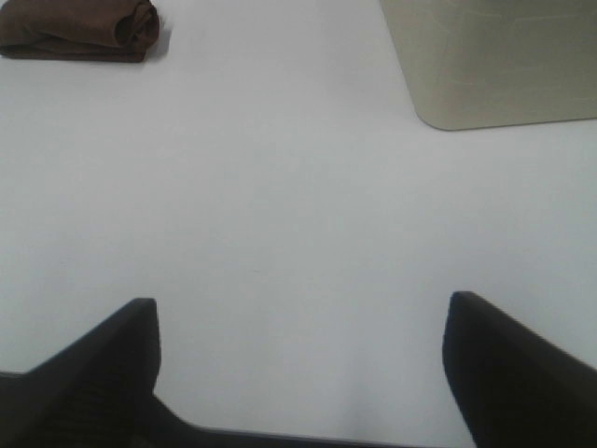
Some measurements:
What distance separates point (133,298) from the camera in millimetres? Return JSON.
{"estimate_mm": 357}
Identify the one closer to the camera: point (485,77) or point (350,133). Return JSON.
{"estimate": "point (485,77)"}
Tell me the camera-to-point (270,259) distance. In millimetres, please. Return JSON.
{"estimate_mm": 377}
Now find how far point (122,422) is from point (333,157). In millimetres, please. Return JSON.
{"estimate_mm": 356}
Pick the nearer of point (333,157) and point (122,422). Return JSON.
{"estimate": "point (122,422)"}
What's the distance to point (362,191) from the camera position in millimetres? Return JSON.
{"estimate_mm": 412}
